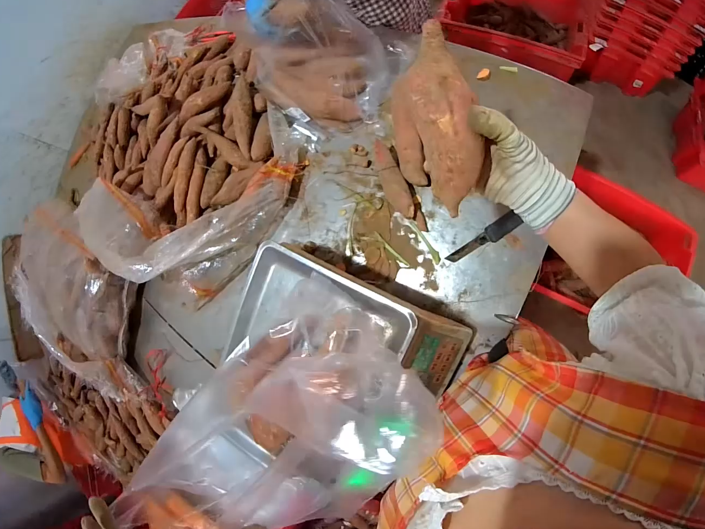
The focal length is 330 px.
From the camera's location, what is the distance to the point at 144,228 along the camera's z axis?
22.91 inches

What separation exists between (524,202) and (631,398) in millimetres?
211

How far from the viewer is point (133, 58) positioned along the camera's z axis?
2.205 feet

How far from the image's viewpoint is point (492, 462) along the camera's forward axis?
203 millimetres

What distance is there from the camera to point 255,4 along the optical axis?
1.435ft

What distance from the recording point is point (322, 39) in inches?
16.31

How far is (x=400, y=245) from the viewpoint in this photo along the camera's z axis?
1.728 feet

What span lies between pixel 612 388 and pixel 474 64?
58.6 centimetres

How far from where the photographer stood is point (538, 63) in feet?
3.282

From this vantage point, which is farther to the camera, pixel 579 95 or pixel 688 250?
pixel 688 250

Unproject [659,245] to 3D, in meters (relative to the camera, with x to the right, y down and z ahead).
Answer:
(0.959, -0.041, 0.715)

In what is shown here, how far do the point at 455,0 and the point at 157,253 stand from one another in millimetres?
1420

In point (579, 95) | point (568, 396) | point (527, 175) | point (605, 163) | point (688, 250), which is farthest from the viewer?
point (605, 163)

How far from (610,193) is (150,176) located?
1.215 m

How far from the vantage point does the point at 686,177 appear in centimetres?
79.2

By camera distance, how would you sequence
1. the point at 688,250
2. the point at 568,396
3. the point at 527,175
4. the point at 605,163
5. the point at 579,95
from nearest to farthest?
the point at 568,396
the point at 527,175
the point at 579,95
the point at 688,250
the point at 605,163

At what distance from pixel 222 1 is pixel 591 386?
1989 mm

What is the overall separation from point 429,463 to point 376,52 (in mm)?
612

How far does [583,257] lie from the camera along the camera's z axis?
10.63 inches

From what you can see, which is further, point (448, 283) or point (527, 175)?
point (448, 283)

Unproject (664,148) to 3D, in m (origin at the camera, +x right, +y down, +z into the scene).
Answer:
(1.240, -0.456, 0.829)

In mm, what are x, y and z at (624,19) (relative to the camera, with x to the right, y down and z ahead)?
(910, -852, 610)

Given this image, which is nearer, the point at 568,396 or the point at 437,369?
the point at 568,396
